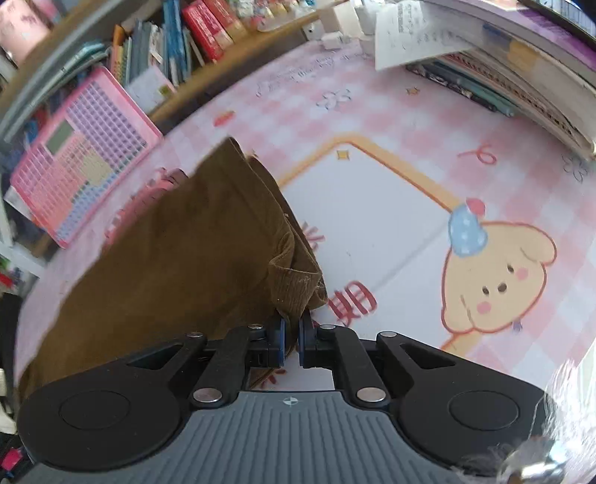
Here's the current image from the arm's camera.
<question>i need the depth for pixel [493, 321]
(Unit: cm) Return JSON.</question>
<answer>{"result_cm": 12.8}</answer>
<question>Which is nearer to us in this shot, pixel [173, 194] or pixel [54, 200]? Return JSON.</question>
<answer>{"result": "pixel [173, 194]"}</answer>
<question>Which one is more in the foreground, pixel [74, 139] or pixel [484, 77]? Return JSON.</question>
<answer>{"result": "pixel [484, 77]"}</answer>
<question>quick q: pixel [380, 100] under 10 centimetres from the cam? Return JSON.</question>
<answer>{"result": false}</answer>
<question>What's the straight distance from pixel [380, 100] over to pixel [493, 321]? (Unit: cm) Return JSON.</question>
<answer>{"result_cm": 24.5}</answer>
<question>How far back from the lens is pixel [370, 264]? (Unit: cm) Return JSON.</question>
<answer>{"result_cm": 18.2}</answer>
